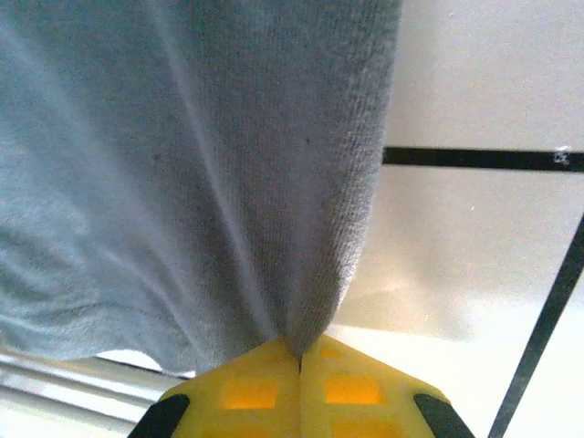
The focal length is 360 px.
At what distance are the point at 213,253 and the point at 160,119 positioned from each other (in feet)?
0.109

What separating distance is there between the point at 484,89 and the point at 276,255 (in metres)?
0.051

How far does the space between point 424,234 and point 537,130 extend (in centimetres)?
2.8

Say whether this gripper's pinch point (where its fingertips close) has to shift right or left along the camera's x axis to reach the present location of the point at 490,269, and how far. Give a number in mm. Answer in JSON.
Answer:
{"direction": "right", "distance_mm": 41}

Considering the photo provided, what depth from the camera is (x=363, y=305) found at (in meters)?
0.095

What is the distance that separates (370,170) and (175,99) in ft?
0.133

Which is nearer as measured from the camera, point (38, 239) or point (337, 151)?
point (337, 151)

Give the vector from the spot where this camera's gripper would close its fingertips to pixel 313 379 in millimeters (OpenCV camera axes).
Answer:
(2, -5, -25)

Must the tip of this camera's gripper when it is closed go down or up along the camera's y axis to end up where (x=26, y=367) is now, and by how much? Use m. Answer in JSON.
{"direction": "down", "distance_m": 0.040}

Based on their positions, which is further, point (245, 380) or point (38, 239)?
point (38, 239)

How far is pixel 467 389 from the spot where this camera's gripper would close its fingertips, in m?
0.051

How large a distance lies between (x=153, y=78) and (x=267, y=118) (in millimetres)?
24

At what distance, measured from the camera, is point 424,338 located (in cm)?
9.6

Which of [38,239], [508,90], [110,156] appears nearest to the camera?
[508,90]

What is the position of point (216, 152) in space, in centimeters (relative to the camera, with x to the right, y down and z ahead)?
(-1.5, -1.4, 7.1)

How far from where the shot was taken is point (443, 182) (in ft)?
0.230

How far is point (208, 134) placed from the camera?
0.228 feet

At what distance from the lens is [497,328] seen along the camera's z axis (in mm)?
87

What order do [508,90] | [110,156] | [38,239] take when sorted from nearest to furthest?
1. [508,90]
2. [110,156]
3. [38,239]

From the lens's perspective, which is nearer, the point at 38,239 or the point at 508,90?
the point at 508,90

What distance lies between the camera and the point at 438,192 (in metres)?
0.072

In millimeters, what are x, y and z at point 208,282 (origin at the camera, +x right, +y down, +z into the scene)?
(-21, 15, 93)

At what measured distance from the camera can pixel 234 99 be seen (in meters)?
0.065

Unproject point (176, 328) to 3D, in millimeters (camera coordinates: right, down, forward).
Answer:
(-37, 34, 115)

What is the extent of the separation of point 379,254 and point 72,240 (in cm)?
8.7

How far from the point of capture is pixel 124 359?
150mm

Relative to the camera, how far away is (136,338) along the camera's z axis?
12.6 centimetres
